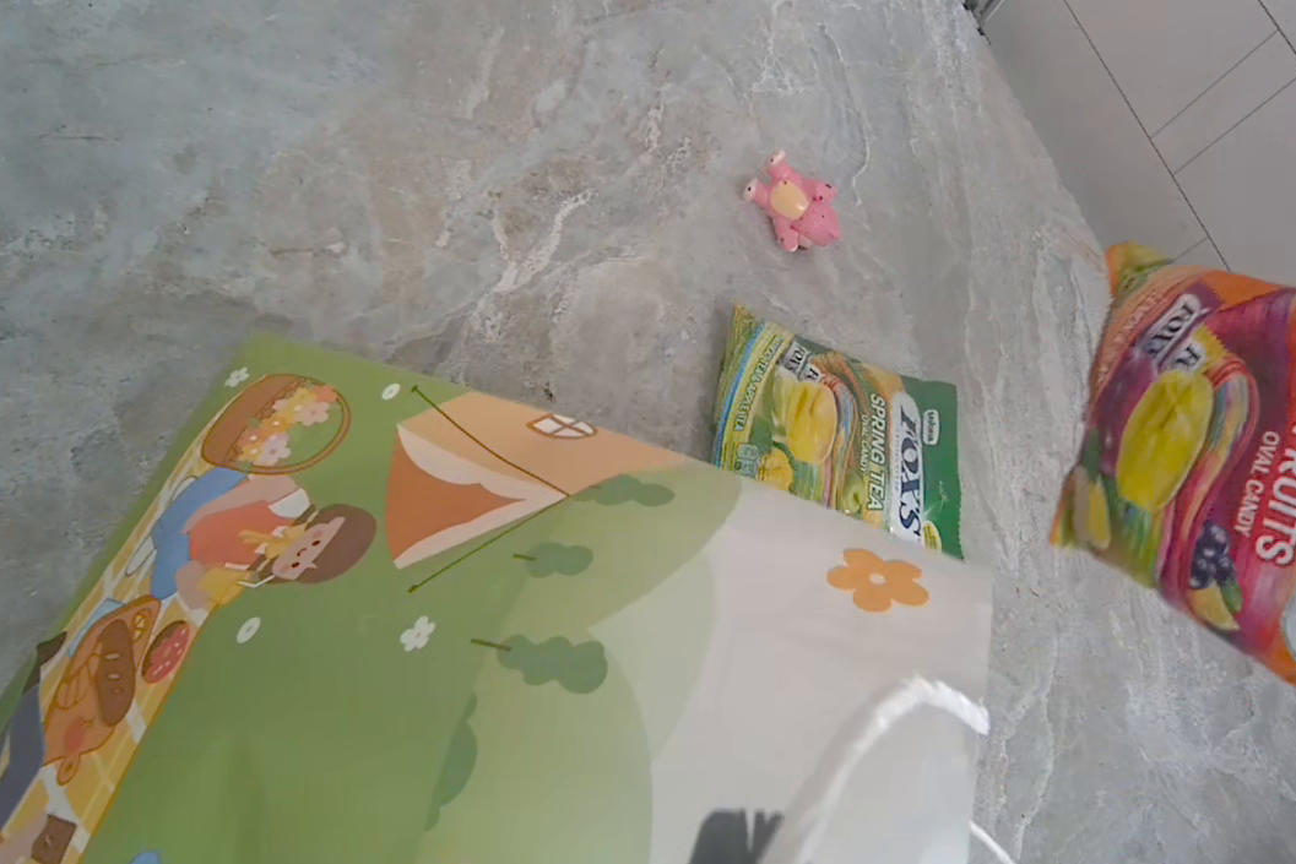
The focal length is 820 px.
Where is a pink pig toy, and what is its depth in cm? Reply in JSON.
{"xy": [795, 202], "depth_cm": 54.1}
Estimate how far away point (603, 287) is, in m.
0.473
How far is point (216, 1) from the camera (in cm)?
44.5
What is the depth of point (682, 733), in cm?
17.5
